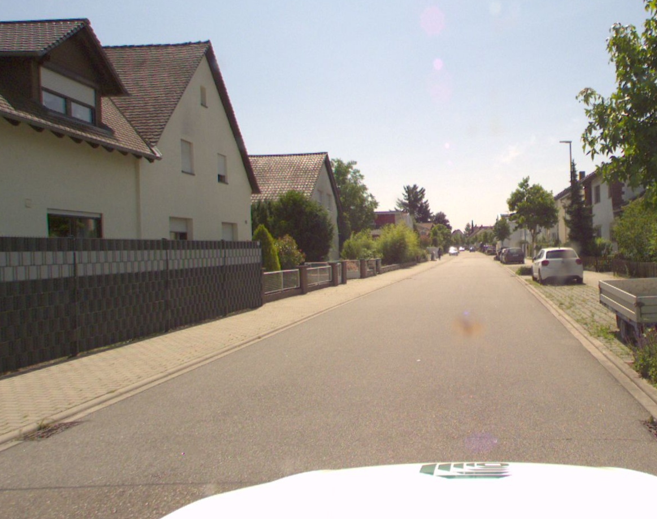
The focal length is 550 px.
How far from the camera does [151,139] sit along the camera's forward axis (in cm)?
1786

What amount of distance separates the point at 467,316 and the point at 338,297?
7.49 metres

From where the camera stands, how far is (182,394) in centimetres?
684

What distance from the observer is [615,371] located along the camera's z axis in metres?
6.30

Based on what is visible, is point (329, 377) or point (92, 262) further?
point (92, 262)

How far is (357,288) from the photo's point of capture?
22.7m

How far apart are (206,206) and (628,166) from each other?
702 inches

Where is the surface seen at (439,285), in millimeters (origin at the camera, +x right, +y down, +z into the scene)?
(4706, 1067, 22189)

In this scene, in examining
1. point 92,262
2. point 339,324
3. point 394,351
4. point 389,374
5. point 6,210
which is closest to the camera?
point 389,374

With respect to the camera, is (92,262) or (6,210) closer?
(92,262)

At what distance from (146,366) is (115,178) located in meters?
9.35

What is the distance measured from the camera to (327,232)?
31713 millimetres

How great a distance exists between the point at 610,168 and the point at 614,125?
78 centimetres

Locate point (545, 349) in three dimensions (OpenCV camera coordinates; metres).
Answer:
(3.34, 1.36, 7.87)

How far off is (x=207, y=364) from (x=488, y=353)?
410cm

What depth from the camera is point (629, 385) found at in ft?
18.5

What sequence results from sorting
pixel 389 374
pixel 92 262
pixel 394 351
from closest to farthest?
pixel 389 374 → pixel 394 351 → pixel 92 262

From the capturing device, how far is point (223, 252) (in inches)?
572

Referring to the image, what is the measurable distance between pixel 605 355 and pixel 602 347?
46 centimetres

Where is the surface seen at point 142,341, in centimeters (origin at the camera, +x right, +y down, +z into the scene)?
(-315, 146, 1096)

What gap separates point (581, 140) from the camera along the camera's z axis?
574cm

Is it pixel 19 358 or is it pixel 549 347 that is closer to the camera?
pixel 549 347

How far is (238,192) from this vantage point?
80.8 ft
